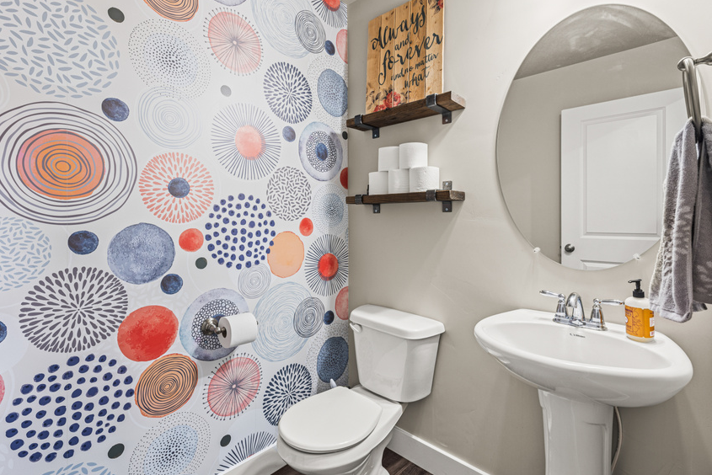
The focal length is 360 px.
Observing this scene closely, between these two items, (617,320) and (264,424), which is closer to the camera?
(617,320)

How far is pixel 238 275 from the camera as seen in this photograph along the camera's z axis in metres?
1.54

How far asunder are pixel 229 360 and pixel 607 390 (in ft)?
4.30

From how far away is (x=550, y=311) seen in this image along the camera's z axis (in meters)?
1.37

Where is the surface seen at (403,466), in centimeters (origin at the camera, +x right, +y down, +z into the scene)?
(22, 109, 177)

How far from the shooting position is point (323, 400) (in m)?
1.57

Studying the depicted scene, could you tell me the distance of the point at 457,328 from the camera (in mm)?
1623

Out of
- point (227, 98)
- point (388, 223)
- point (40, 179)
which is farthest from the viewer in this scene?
point (388, 223)

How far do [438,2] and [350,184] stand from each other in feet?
3.12

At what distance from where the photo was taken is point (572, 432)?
1.14 metres

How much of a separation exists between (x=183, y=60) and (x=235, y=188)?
53 cm

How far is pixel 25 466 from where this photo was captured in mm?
1065

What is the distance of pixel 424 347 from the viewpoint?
1.63 m

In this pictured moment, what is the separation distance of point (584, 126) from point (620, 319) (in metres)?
0.66

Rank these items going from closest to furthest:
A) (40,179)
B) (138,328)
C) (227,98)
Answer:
1. (40,179)
2. (138,328)
3. (227,98)

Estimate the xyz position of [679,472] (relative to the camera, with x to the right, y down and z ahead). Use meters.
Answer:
(0.98, 0.71, 1.17)

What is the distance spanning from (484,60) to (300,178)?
963mm

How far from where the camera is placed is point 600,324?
121 centimetres

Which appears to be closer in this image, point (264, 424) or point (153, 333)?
point (153, 333)

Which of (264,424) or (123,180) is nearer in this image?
(123,180)

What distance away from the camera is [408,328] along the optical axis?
1577 mm

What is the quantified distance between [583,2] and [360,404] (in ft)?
5.69

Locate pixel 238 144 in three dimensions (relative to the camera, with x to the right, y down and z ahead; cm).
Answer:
(-51, -41, 153)
